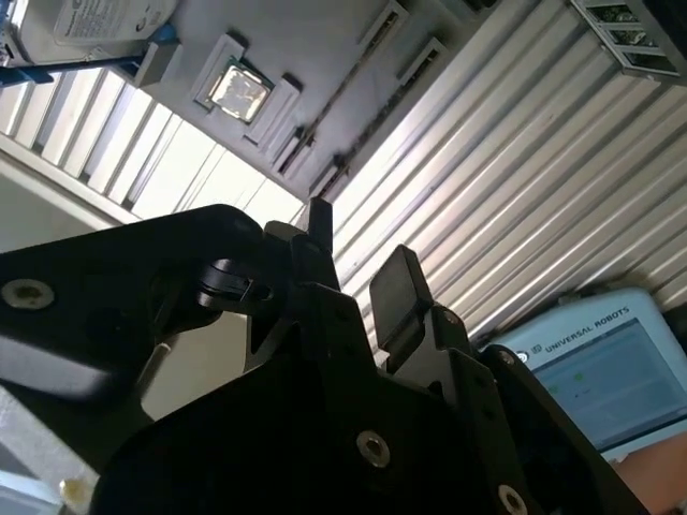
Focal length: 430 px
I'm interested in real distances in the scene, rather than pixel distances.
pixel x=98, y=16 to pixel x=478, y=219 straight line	11.9 inches
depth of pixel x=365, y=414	2.7 inches
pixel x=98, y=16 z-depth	8.3 inches
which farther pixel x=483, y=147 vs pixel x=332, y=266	pixel x=483, y=147
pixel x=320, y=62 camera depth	11.9 inches
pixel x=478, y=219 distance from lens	14.6 inches
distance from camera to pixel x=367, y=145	13.1 inches
